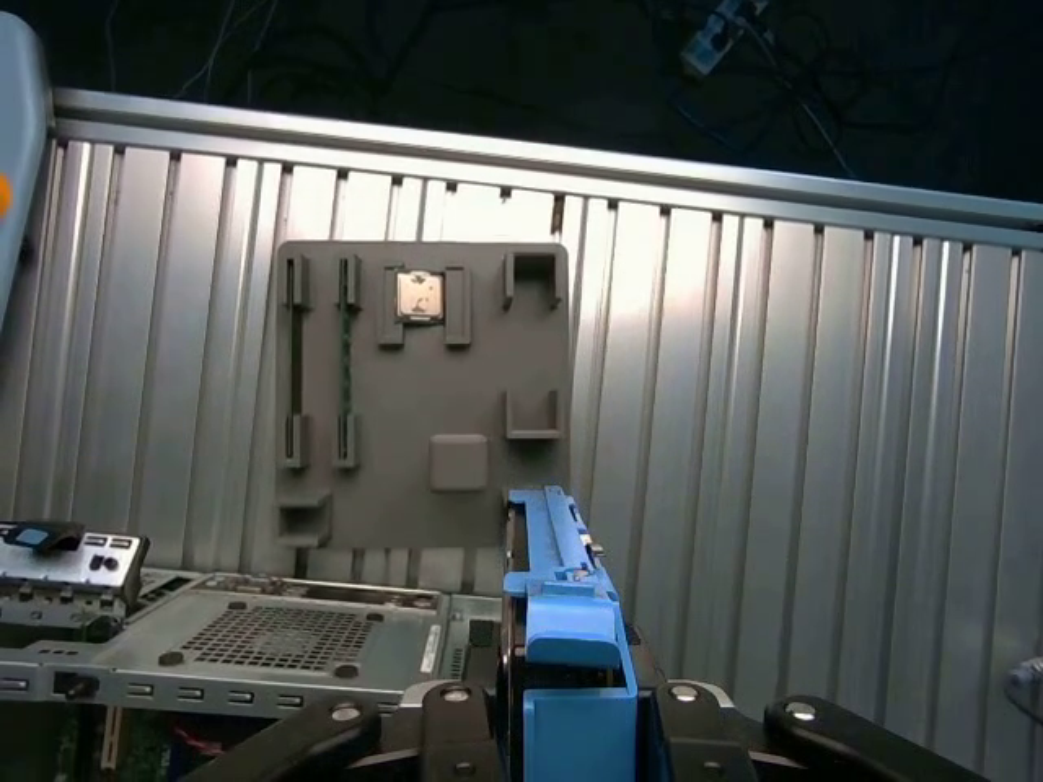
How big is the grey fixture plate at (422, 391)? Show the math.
True span: about 21.6 cm
Opposite edges: (422, 245), (422, 548)
Span in the image = 548 - 245 = 303 px
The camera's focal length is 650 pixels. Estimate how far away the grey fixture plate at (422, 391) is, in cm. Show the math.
Distance = focal length * true span / span in the image = 650 * 21.6 / 303 = 46.3 cm
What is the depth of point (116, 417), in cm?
45.4
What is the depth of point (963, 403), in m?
0.494
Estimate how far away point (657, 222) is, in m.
0.482
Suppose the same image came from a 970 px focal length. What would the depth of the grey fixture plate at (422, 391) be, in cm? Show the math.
Distance = focal length * true span / span in the image = 970 * 21.6 / 303 = 69.1 cm
